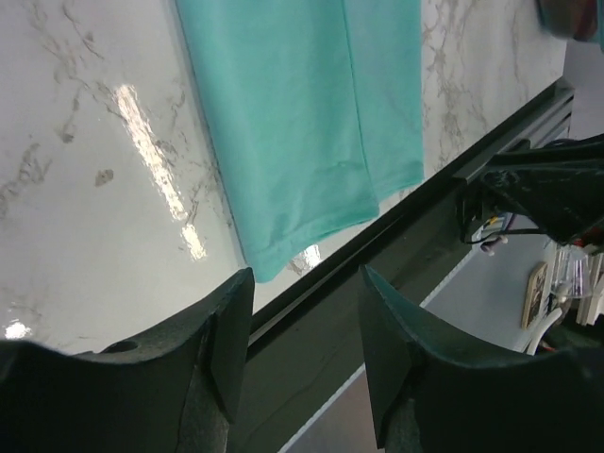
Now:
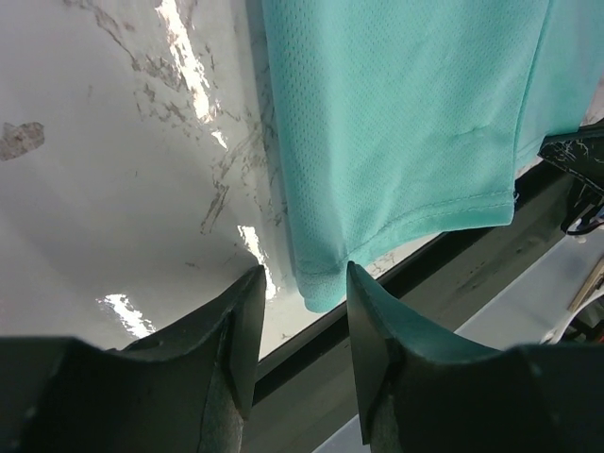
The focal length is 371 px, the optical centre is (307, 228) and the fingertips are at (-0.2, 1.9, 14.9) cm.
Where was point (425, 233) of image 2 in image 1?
[328, 231]
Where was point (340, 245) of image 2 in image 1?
[268, 237]
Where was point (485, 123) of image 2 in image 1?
[345, 158]
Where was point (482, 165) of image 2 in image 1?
[351, 184]
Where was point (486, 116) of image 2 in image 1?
[344, 154]
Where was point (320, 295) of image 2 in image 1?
[260, 267]
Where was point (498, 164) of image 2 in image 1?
[361, 182]
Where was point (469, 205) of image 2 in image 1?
[351, 209]
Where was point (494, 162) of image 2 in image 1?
[358, 181]
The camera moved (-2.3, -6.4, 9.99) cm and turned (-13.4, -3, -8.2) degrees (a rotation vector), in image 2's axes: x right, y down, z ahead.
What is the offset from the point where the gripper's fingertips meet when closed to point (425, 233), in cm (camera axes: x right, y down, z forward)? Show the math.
In image 1: (328, 231)
Lens distortion: small
With the camera's turn undone = (328, 231) rotated by (13.4, 3, 8.2) degrees = (354, 147)
Parallax in y = 147 − 233 = -86 px
Pixels from centre = 147 − 228 = -81 px
Depth = (focal length × move down − pixels from centre × move ahead) ÷ parallax = (371 × (-6.4) − (-81) × 9.99) ÷ (-86) = (-2374.4 − (-809.19)) ÷ (-86) = -1565.21 ÷ (-86) = 18.2 cm
Right of the camera = (x − centre x) × depth ÷ focal length = (425 − 307) × 18.2 ÷ 371 = 5.8 cm
Down from the camera = (y − centre y) × depth ÷ focal length = (233 − 228) × 18.2 ÷ 371 = 0.2 cm
From the fingertips = (right, down, depth) − fingertips = (5.8, 0.2, 18.2) − (-0.2, 1.9, 14.9) = (6.0, -1.7, 3.3) cm
Is that point where the fingertips would close? no
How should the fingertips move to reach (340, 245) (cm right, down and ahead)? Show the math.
In image 1: (268, 237)
Lens distortion: small
With the camera's turn undone = (268, 237) rotated by (13.4, 3, 8.2) degrees = (292, 145)
Parallax in y = 145 − 245 = -100 px
Pixels from centre = 145 − 228 = -83 px
Depth = (focal length × move down − pixels from centre × move ahead) ÷ parallax = (371 × (-6.4) − (-83) × 9.99) ÷ (-100) = (-2374.4 − (-829.17)) ÷ (-100) = -1545.23 ÷ (-100) = 15.5 cm
Right of the camera = (x − centre x) × depth ÷ focal length = (340 − 307) × 15.5 ÷ 371 = 1.4 cm
Down from the camera = (y − centre y) × depth ÷ focal length = (245 − 228) × 15.5 ÷ 371 = 0.7 cm
From the fingertips = (right, down, depth) − fingertips = (1.4, 0.7, 15.5) − (-0.2, 1.9, 14.9) = (1.6, -1.2, 0.6) cm
Is that point where the fingertips would close? maybe
